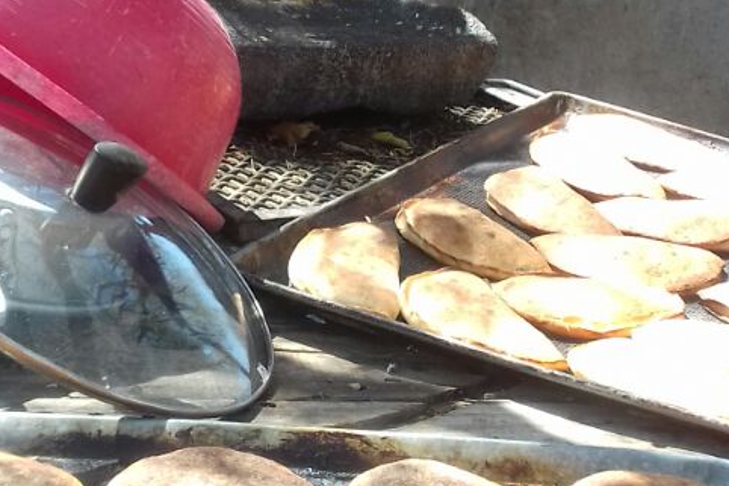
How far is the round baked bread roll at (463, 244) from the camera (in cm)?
193.1
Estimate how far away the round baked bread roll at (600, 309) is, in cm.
179.6
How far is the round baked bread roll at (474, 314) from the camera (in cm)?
169.7
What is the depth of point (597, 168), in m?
2.223
